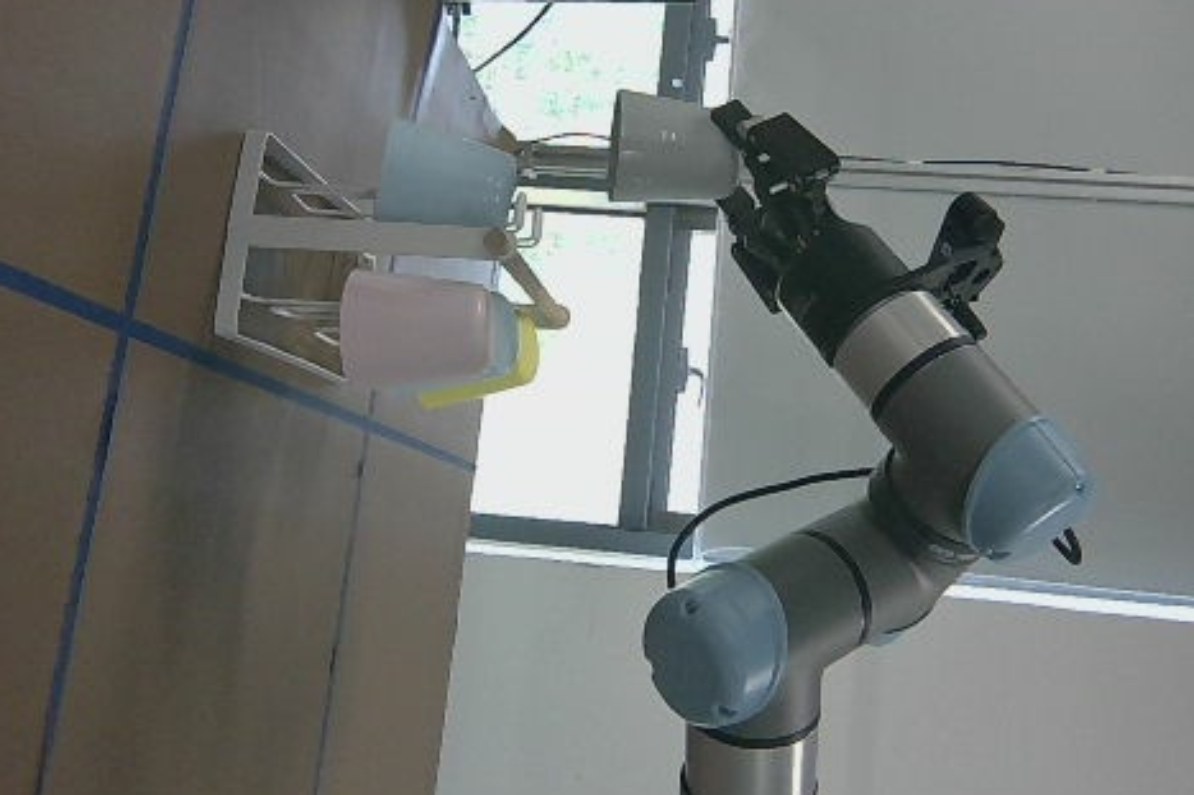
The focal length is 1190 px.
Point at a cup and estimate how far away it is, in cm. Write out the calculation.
Pixel: (441, 177)
Opposite edges: (381, 168), (512, 190)
Size in pixels = √((512 - 381)² + (190 - 168)²) = 133 px
Actual size ≈ 8.2 cm
Depth = focal length · actual size / size in pixels = 1190 · 8.2 / 133 = 73.4 cm
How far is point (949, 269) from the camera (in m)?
0.684
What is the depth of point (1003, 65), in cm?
263.9
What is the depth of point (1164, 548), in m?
2.417
